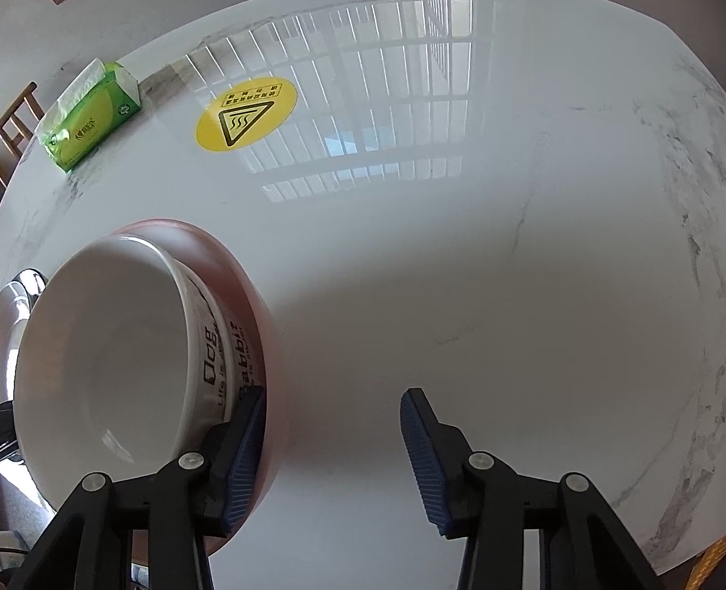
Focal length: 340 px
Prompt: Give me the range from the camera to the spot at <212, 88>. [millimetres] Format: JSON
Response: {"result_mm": 282}

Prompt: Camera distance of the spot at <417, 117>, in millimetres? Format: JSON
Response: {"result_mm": 225}

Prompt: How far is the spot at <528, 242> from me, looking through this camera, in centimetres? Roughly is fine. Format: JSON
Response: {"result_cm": 18}

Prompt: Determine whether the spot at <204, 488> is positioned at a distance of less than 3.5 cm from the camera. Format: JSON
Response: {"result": false}

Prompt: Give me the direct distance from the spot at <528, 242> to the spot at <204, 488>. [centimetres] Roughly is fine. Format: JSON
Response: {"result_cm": 20}

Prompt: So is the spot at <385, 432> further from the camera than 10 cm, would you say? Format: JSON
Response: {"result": true}

